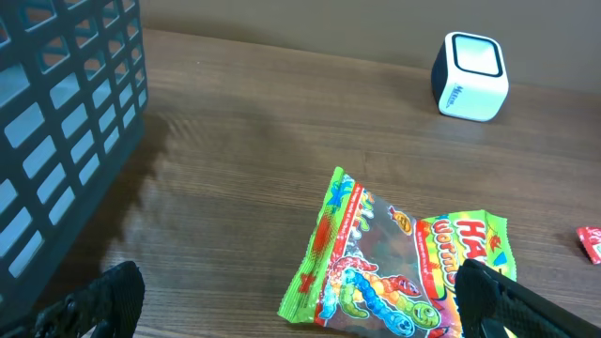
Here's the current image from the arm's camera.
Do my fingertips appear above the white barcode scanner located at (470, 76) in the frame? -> Nope
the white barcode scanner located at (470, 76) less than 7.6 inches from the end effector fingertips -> Nope
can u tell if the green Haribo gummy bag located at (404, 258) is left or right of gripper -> right
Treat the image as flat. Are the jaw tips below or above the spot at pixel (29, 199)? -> Below
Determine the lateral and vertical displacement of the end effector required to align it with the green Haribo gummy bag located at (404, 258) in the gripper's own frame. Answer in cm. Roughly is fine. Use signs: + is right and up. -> (8, -10)
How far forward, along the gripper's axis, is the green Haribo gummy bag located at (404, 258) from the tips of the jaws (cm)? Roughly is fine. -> 12
